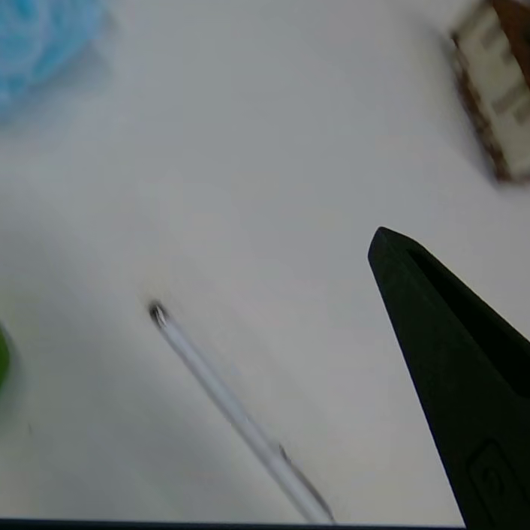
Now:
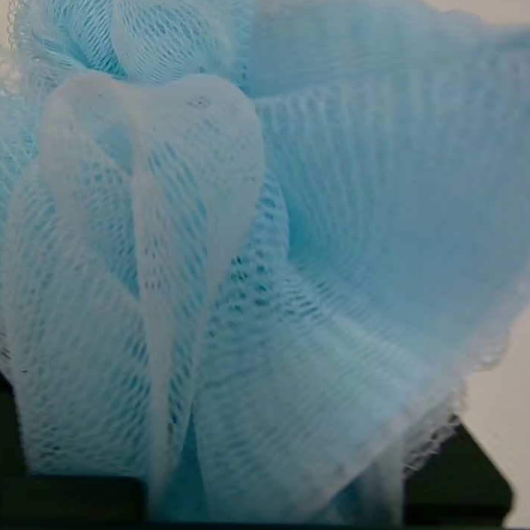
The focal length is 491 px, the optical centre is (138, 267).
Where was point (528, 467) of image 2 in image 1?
[177, 63]
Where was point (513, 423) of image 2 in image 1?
[174, 47]
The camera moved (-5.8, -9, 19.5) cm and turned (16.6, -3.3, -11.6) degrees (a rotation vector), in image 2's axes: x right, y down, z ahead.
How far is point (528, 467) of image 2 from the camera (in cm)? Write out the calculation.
Match in image 1: (177, 63)
Lens distortion: small
Without the rotation = (177, 63) rotated by (-16.6, 3.3, 11.6) degrees = (226, 228)
Disparity in x = 226 − 528 = -302 px
Pixels from centre = 226 − 138 = 88 px
Depth = (focal length × move right − pixels from centre × move ahead) / disparity = (491 × (-5.8) − 88 × 19.5) / (-302) = (-2847.8 − 1716) / (-302) = -4563.8 / (-302) = 15.1 cm
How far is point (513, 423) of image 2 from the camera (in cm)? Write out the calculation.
Match in image 1: (174, 47)
Lens distortion: small
Without the rotation = (174, 47) rotated by (-16.6, 3.3, 11.6) degrees = (225, 214)
Disparity in x = 225 − 513 = -288 px
Pixels from centre = 225 − 138 = 87 px
Depth = (focal length × move right − pixels from centre × move ahead) / disparity = (491 × (-5.8) − 87 × 19.5) / (-288) = (-2847.8 − 1696.5) / (-288) = -4544.3 / (-288) = 15.8 cm
